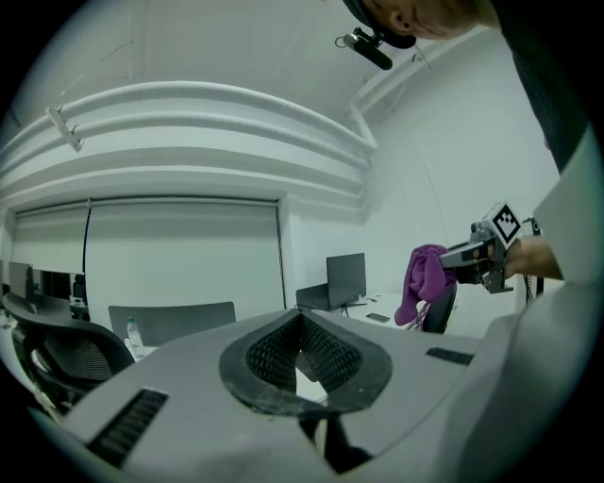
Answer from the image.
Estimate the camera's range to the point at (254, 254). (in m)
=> 1.145 m
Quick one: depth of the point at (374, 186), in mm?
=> 1540 mm
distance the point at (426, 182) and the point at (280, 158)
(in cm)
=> 138.7 cm
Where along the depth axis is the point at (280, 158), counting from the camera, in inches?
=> 41.7 in
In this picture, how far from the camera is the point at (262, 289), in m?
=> 1.127 m
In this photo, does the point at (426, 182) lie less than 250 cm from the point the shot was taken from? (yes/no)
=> Yes
